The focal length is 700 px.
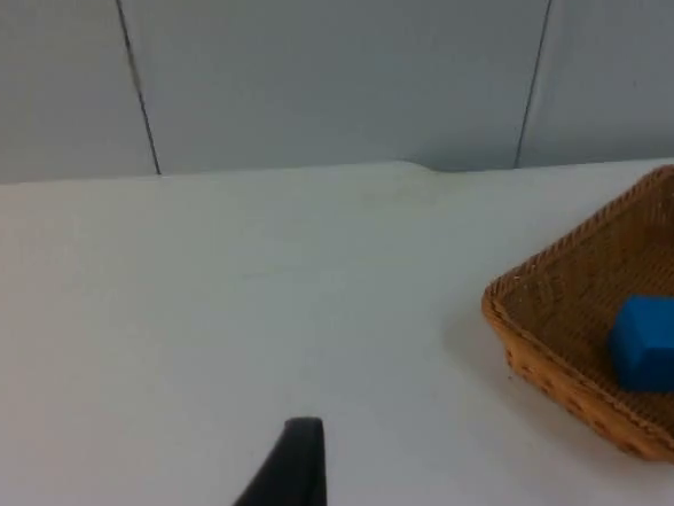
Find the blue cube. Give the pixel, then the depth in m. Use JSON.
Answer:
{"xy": [657, 341], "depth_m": 0.501}

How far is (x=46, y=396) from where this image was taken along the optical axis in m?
0.544

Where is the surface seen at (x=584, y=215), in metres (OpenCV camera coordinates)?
(0.250, -0.038, 0.716)

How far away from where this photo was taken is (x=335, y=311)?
614mm

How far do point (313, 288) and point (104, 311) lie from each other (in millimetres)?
182

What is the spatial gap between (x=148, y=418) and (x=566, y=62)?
533 millimetres

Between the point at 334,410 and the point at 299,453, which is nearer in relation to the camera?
the point at 299,453

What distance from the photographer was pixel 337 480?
493 millimetres

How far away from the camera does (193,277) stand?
2.113ft

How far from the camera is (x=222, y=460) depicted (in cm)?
50.4

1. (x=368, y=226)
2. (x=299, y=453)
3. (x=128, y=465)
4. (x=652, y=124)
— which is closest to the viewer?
(x=299, y=453)

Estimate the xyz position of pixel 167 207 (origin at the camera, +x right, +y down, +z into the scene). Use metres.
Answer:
(-0.172, -0.047, 0.719)

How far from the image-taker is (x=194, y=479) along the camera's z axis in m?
0.493

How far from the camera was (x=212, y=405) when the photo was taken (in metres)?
0.539

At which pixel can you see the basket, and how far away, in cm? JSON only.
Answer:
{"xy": [546, 325], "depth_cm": 58.6}

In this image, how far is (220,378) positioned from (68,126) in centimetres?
32.7

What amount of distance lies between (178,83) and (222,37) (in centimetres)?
6.6

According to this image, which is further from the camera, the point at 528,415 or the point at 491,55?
the point at 491,55

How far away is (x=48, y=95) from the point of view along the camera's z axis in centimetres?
69.0
